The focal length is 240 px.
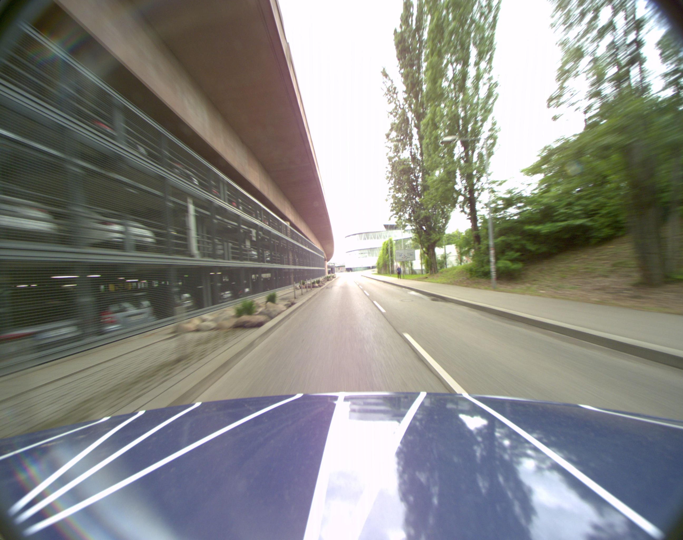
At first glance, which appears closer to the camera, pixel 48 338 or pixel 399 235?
pixel 48 338

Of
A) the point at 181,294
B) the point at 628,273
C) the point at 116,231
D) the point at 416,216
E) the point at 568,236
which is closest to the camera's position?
the point at 116,231

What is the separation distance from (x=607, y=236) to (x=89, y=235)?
19.3 metres

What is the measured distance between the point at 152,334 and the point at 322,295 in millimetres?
10620

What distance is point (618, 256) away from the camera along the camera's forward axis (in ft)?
34.6

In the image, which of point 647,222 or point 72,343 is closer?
point 72,343

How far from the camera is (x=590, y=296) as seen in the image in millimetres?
8857

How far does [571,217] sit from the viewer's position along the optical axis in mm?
12456

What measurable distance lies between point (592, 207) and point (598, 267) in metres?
3.72

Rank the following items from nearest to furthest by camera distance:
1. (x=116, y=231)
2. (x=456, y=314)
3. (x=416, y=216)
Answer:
(x=116, y=231), (x=456, y=314), (x=416, y=216)

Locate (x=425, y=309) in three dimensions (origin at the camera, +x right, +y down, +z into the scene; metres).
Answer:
(3.37, 1.50, 9.75)

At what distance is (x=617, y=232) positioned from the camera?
11659 mm

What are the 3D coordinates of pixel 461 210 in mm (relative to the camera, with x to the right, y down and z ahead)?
(9004, -4697, 18184)

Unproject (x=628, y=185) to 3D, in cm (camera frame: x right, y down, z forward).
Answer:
(912, -277, 765)

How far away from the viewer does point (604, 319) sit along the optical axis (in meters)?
6.16

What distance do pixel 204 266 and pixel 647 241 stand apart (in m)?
15.1

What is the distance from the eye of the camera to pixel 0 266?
3671mm

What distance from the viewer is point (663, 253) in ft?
25.1

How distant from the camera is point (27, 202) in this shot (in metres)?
4.07

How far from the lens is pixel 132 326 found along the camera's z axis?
7.12m

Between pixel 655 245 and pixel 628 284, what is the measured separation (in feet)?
5.20

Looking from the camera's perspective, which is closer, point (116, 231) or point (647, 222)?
point (116, 231)

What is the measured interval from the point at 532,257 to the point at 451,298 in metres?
8.29
